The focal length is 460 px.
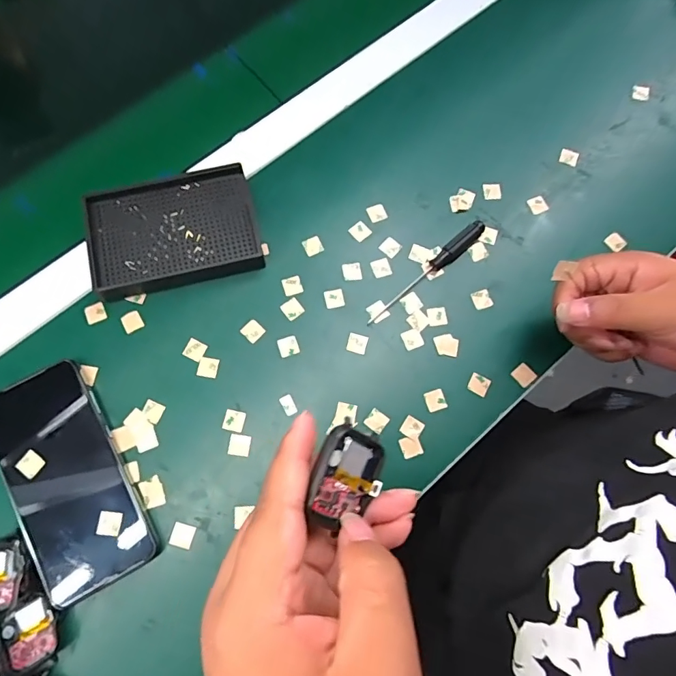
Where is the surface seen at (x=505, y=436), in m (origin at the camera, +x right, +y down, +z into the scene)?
(0.144, 0.085, 0.401)

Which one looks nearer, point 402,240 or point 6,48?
point 402,240

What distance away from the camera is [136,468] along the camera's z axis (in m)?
0.342

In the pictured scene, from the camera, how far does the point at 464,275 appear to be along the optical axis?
399 mm

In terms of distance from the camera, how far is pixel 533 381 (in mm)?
377

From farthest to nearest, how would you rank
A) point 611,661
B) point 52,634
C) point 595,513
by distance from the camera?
point 52,634 → point 595,513 → point 611,661

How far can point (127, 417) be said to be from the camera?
13.81 inches

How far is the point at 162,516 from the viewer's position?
0.334m

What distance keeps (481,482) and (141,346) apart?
0.301 meters

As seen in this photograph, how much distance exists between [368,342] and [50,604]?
0.964ft

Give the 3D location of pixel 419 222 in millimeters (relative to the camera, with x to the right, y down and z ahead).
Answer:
(73, -104, 413)

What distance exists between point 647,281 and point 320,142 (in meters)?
0.289

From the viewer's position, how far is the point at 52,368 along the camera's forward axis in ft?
1.125

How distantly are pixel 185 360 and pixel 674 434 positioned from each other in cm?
33.6

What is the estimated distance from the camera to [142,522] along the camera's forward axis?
12.92 inches

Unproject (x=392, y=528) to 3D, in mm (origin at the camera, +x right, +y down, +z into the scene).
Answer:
(25, 88, 214)

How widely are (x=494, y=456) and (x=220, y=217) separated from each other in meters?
0.305

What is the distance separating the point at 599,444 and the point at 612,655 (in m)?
0.152

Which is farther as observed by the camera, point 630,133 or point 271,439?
point 630,133

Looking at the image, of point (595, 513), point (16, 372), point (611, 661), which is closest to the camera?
point (611, 661)

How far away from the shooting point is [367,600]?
0.532ft

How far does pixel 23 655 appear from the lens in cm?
29.8

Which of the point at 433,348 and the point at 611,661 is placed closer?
the point at 611,661
